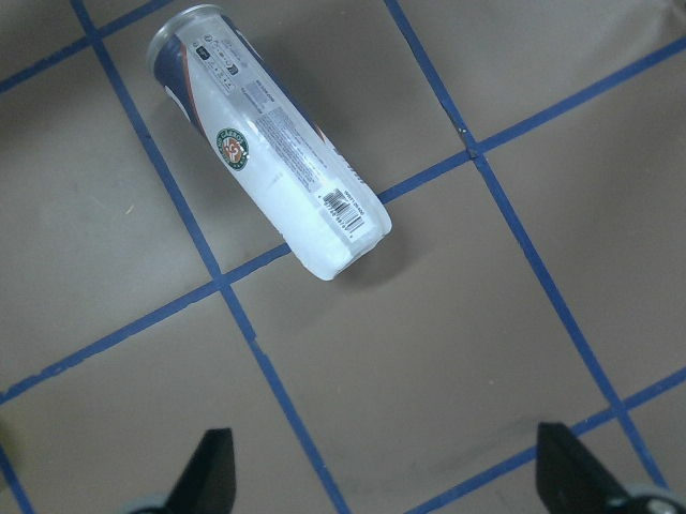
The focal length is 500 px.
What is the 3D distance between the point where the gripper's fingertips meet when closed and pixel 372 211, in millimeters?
211

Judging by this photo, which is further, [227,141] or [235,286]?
[235,286]

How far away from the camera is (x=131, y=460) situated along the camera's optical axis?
41.3 cm

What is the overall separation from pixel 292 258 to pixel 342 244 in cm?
8.5

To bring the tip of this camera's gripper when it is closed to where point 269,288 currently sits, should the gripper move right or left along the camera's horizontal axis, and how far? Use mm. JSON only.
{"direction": "left", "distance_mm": 75}

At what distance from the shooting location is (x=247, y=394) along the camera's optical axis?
41.2cm

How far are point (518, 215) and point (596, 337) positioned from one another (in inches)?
4.66

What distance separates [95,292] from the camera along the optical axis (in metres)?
0.419

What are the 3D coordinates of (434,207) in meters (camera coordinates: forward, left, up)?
(0.414, -0.075, 0.043)

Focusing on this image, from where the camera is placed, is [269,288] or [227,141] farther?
[269,288]

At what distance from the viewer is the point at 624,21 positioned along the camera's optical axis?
41.6 cm

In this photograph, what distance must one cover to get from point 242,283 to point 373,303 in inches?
4.35

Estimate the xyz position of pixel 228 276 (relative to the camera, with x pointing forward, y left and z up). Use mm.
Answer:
(416, 97, -15)

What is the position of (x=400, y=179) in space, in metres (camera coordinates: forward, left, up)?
(0.416, -0.047, 0.067)

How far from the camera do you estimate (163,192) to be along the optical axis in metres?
0.421

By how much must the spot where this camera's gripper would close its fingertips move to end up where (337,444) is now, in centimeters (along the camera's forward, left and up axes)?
(24.9, 1.8, -9.5)

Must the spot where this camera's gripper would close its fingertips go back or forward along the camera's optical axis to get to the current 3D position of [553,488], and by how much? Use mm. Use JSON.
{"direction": "back", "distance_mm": 27}

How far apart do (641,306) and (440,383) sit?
0.581 ft

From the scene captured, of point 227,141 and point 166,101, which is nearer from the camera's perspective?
point 227,141

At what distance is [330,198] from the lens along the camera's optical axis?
0.343m

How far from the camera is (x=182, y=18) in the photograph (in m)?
0.350

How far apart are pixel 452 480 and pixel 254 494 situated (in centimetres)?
16.3

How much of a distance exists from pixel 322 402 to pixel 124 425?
0.545 ft

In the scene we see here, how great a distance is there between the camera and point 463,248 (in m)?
0.412

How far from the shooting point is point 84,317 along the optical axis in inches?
16.47
